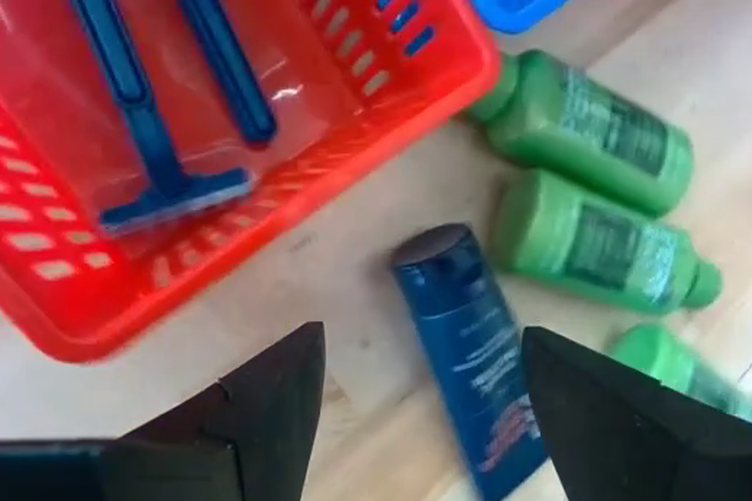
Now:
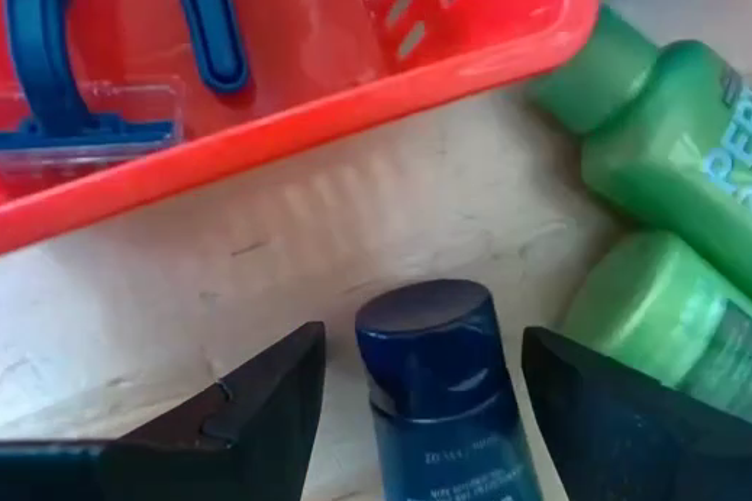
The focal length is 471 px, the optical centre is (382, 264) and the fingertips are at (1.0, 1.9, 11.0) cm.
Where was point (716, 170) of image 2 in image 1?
[568, 126]
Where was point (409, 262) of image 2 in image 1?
[399, 222]
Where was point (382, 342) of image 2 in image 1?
[412, 265]
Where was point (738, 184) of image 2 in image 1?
[581, 130]
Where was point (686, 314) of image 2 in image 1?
[560, 218]
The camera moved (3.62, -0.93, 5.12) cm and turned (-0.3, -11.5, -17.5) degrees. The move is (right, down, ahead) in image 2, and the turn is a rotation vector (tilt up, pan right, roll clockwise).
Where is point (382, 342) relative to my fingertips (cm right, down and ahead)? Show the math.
Match in image 1: (412, 265)
Lens distortion: small
Without the rotation = (412, 265) rotated by (0.3, 11.5, 17.5) degrees = (507, 287)
Disparity in x = 507 - 382 = 125 px
Pixels from centre = 507 - 382 = 125 px
Depth = (focal length * move right - pixels from centre * move ahead) / disparity = (471 * 3.62 - 125 * 5.12) / 125 = (1705.02 - 640) / 125 = 1065.02 / 125 = 8.5 cm
Right of the camera = (x - centre x) * depth / focal length = (382 - 382) * 8.5 / 471 = 0.0 cm
Down from the camera = (y - centre y) * depth / focal length = (342 - 264) * 8.5 / 471 = 1.4 cm
Offset = (right, down, depth) - fingertips = (0.0, 1.4, 8.5) - (1.0, 1.9, 11.0) = (-1.0, -0.5, -2.5) cm
Between the fingers? maybe
